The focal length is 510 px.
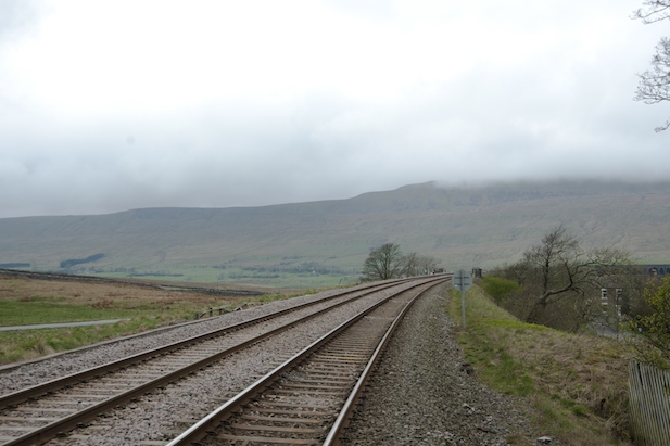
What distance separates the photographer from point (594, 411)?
10.8m

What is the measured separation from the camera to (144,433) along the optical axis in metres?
7.03

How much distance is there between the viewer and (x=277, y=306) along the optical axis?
2835cm

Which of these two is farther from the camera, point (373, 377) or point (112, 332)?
point (112, 332)

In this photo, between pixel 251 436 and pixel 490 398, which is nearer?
pixel 251 436

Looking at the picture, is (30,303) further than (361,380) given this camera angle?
Yes

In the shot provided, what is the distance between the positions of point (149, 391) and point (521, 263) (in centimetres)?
5557

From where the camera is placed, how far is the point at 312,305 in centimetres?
2898

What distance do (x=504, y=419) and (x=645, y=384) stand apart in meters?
2.83

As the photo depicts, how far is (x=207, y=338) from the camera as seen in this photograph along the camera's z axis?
1572 centimetres

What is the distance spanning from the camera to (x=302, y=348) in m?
14.0

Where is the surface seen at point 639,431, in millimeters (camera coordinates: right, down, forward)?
(5782, 3965, 9515)

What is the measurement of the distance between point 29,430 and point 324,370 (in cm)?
602

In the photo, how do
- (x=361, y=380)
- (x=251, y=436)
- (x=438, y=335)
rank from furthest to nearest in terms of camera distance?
1. (x=438, y=335)
2. (x=361, y=380)
3. (x=251, y=436)

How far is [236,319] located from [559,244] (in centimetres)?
3012

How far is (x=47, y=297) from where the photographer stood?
48.2 meters

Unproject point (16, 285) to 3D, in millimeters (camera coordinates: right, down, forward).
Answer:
(-35858, 7129, 58620)

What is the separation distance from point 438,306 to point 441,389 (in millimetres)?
19808

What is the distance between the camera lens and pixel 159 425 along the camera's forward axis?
7.36 m

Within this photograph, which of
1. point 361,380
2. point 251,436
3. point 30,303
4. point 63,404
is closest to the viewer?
point 251,436

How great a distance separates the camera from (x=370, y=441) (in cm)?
725

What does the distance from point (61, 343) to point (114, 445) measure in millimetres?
9813

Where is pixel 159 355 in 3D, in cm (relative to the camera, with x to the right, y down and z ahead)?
(-435, 328, 1273)
